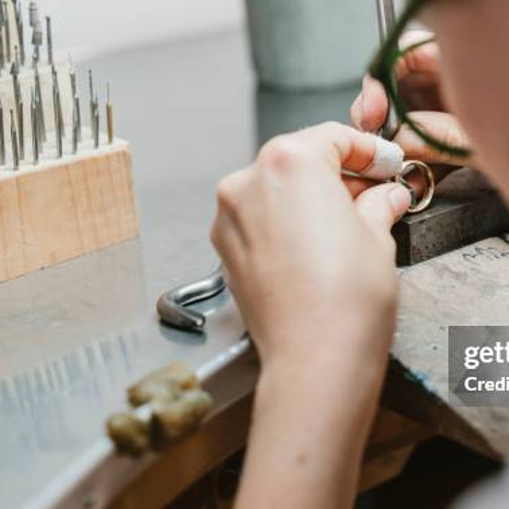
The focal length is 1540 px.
The maximum extent of the silver ring is roughly 2 cm.
The z-distance from the camera to the metal tool handle at (187, 298) is 57 cm.
distance from the silver ring at (426, 189) to the metal tool handle at (187, 298) is roughly 10 cm
